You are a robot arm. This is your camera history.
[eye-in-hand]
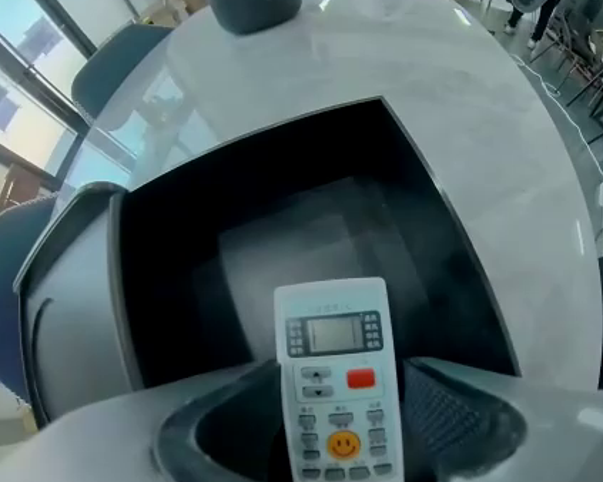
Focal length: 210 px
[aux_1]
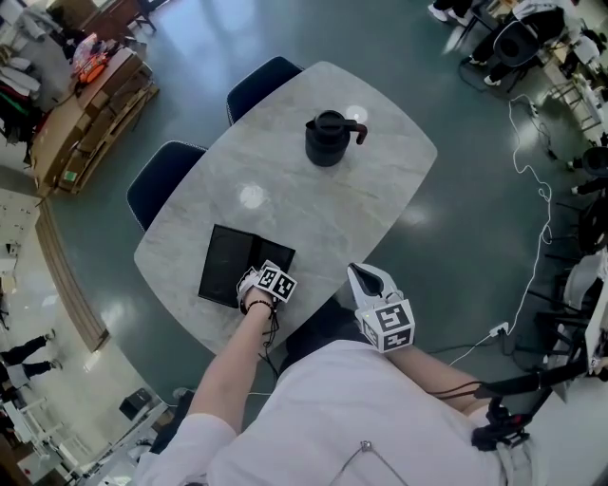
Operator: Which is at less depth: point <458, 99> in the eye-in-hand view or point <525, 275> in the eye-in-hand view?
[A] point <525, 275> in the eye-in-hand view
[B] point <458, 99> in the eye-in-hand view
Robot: A
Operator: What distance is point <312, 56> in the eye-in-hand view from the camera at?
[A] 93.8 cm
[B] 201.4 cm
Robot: A
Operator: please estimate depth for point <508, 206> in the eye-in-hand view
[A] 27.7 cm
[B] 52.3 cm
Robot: B
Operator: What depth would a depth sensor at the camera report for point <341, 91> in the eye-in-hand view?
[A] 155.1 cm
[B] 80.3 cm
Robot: B
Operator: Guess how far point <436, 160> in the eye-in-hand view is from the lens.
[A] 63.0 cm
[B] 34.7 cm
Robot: A
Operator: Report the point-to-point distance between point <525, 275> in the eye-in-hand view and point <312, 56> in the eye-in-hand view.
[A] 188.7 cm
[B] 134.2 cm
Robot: B
